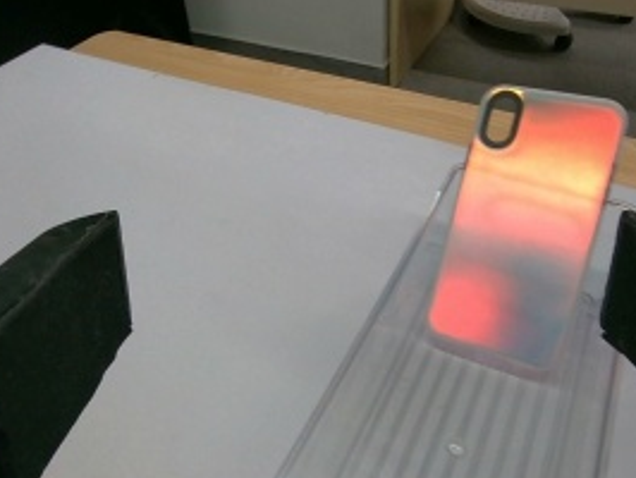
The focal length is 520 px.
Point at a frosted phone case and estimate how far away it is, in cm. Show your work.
Position in the image: (541, 156)
Edges: (487, 365), (558, 95)
Size in pixels = √((558 - 487)² + (365 - 95)²) = 279 px
Real size ≈ 14.9 cm
Depth = focal length · real size / size in pixels = 520 · 14.9 / 279 = 27.8 cm
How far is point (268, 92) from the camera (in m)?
0.556
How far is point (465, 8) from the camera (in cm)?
205.1
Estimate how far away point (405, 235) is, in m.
0.361
